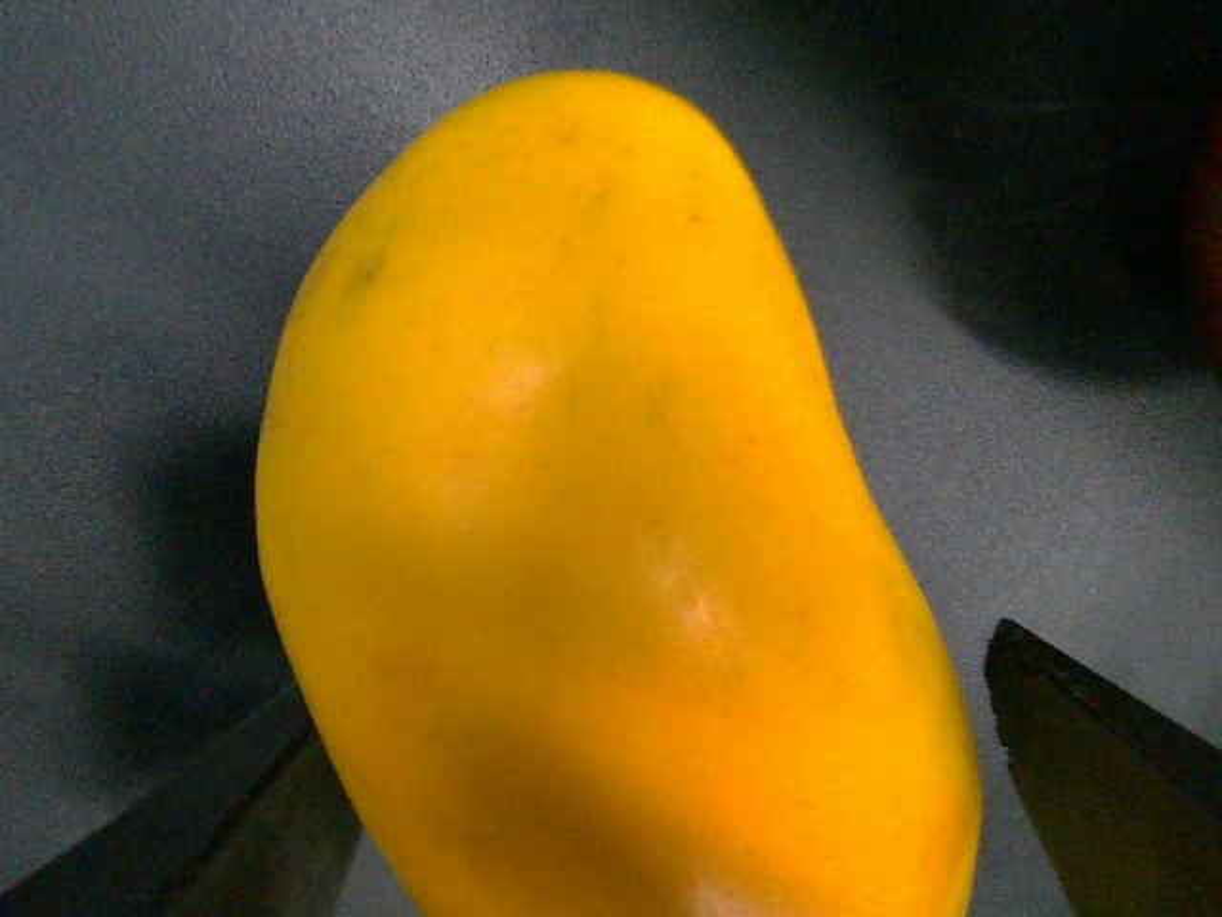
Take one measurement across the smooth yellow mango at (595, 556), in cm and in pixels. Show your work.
True size ≈ 5.5 cm
Edge pixels: (296, 677), (852, 453)
Apparent size = √((852 - 296)² + (677 - 453)²) = 599 px
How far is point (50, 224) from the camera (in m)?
0.083
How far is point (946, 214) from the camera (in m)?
0.108
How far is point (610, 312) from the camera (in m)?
0.062
